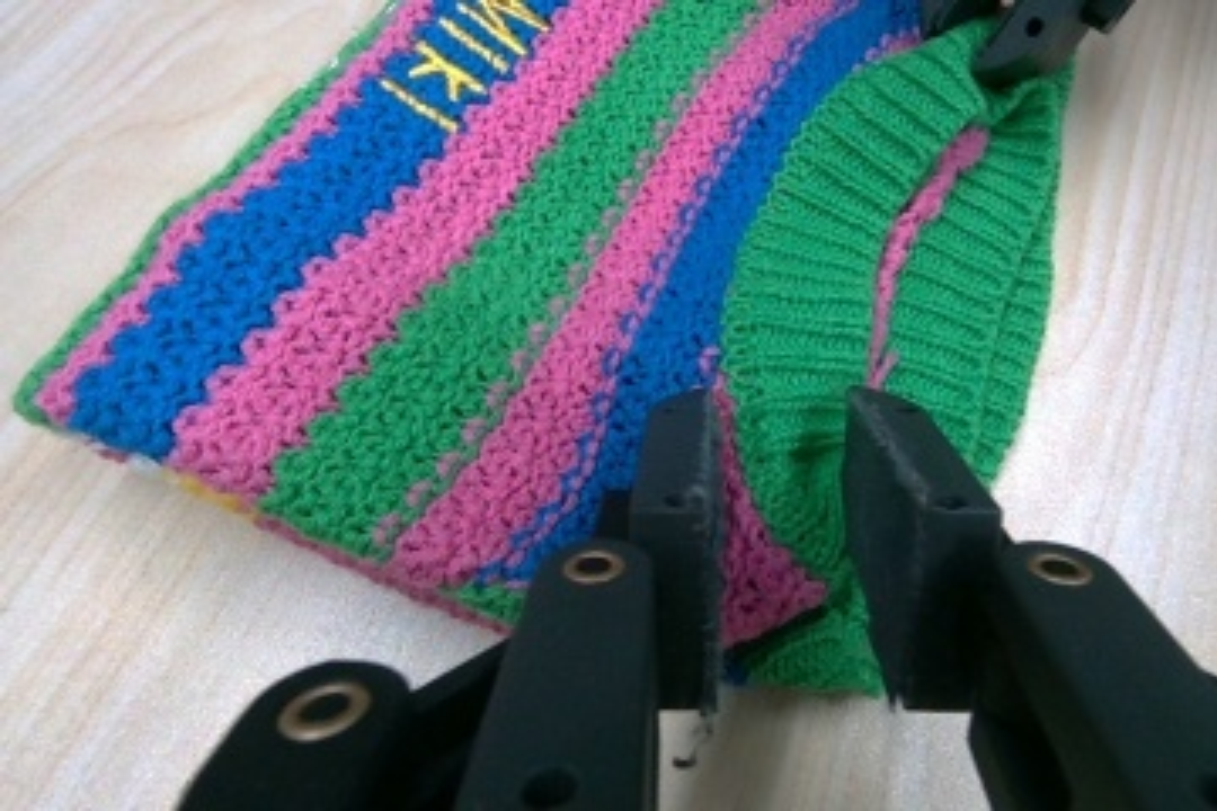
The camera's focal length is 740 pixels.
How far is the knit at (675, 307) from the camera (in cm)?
11.1
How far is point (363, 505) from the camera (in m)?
0.094
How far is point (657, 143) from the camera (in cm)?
12.3
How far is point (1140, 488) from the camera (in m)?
0.124
